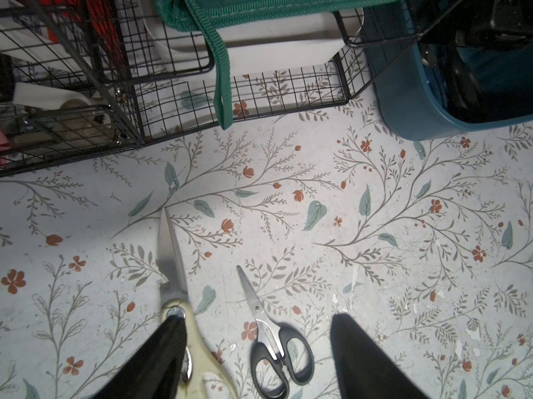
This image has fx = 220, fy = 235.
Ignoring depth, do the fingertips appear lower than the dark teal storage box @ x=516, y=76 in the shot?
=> Yes.
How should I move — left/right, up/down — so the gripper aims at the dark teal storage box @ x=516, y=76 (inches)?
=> Right 11.4 inches / up 3.5 inches.
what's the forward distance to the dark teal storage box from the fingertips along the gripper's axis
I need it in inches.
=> About 8.5 inches.
